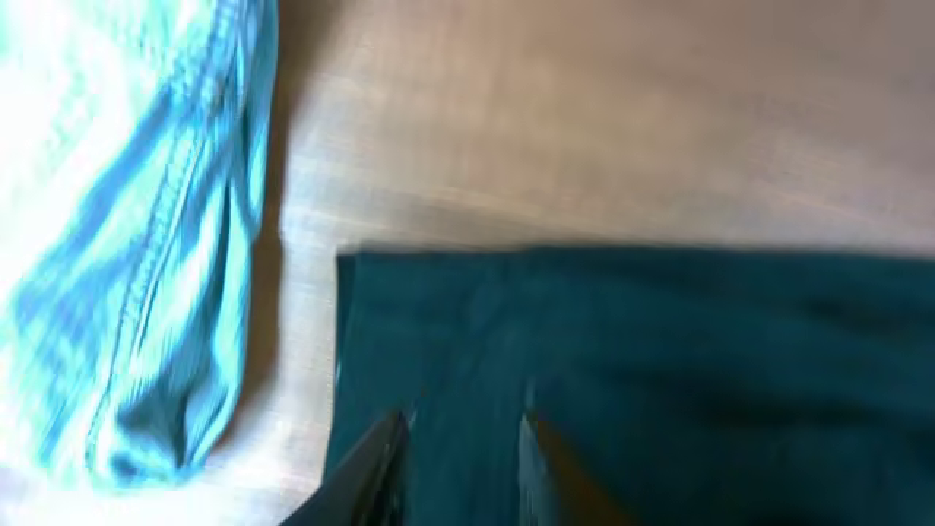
[request] teleop check: sideways distance from claw to the shorts near <132, 250>? A rough figure will do.
[reply] 13 centimetres to the left
[request] teleop check: sideways distance from claw to the dark cloth near <659, 382>? A rough figure will do.
[reply] 10 centimetres to the right
[request] Does the TCP fall short of the dark cloth near <659, 382> after 20 centimetres along its heading?
[reply] no
[request] what depth is the shorts near <132, 250> at
A rough figure will do.
[reply] 19 centimetres
